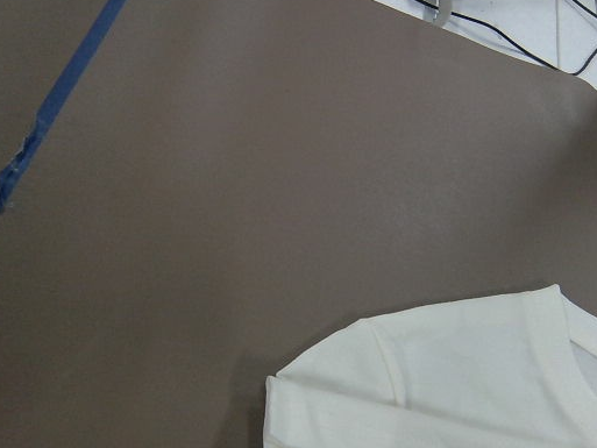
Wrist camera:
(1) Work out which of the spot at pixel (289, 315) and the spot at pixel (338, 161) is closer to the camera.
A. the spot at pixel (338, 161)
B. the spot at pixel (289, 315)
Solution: B. the spot at pixel (289, 315)
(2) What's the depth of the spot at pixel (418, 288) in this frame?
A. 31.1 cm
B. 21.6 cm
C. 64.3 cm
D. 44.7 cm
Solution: A. 31.1 cm
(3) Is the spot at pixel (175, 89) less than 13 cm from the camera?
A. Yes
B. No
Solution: B. No
